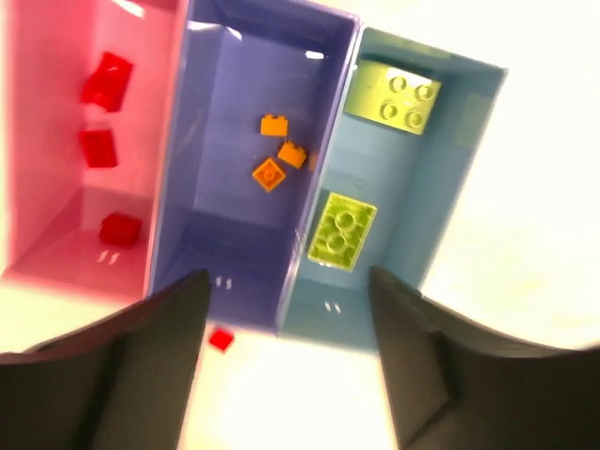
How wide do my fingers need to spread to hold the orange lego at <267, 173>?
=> I'd put it at 17 mm.
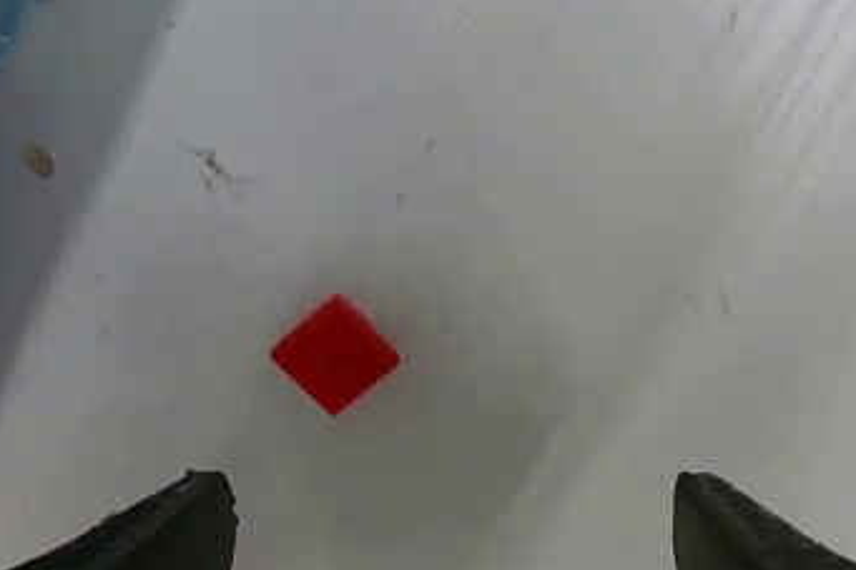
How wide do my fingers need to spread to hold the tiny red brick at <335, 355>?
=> I'd put it at 16 mm.
